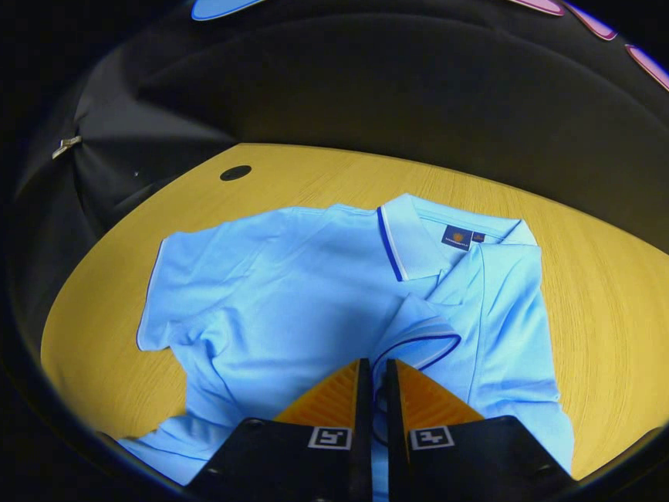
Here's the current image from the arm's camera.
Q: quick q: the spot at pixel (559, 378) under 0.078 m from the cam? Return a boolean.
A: False
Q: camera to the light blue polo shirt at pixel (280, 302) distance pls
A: About 0.186 m.
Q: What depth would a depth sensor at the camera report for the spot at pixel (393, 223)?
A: About 0.231 m.
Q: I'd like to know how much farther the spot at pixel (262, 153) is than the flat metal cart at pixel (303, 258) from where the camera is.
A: I don't see the flat metal cart anywhere in the frame.
